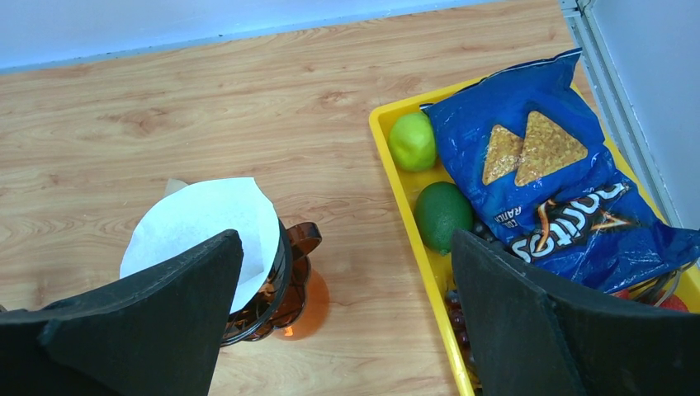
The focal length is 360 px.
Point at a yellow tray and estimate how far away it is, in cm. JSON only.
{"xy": [392, 110], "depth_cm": 44.4}
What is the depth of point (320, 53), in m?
0.58
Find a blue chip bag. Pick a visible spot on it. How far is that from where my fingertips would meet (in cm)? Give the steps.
Where the fingertips would meet: at (332, 238), depth ~ 14.9 cm
Blue chip bag: at (526, 157), depth ~ 33.6 cm
Forward = object depth - fingertip depth = 33.6 - 14.9 = 18.7 cm
Right of the fingertips ~ 17.7 cm
Down from the fingertips ~ -5.5 cm
Total distance = sqrt(forward**2 + right**2 + down**2) = sqrt(18.7**2 + 17.7**2 + (-5.5)**2) = 26.3 cm
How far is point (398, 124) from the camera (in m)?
0.43
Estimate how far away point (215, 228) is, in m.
0.23
